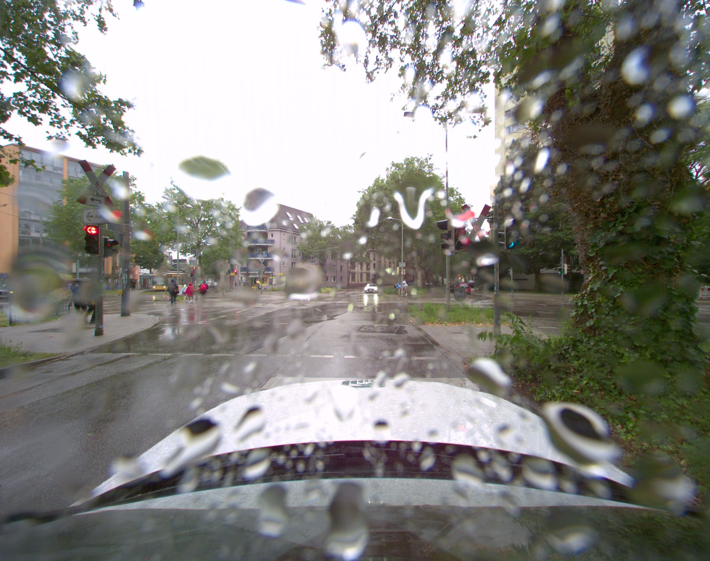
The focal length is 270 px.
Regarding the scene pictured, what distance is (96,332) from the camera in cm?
805

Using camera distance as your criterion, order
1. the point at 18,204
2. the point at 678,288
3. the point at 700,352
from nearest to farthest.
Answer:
the point at 700,352, the point at 678,288, the point at 18,204

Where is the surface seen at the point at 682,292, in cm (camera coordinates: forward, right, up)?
(2130, 2587, -106)

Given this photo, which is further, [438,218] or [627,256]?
[627,256]

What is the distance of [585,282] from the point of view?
38.6 meters

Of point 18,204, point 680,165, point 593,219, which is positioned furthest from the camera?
point 18,204

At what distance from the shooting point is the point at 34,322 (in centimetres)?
1061

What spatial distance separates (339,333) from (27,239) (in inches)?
2495

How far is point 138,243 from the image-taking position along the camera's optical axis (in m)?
8.31

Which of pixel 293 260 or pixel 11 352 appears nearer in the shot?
pixel 11 352

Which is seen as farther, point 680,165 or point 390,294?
point 390,294

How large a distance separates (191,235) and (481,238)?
44.1 meters

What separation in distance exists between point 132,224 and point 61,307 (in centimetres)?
841

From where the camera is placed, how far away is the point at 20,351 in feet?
17.8

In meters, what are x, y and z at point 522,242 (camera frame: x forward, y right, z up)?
(6.69, 4.09, 0.89)

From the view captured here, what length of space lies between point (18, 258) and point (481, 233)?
66.2 m

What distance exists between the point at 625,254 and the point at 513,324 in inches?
1017

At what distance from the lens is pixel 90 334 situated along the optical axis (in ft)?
26.2

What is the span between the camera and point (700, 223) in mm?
21869

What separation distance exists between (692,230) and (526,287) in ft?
90.3

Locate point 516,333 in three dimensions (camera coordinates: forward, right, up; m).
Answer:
(7.49, 4.41, -1.51)

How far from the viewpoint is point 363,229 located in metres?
35.2

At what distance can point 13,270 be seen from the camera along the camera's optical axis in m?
41.1
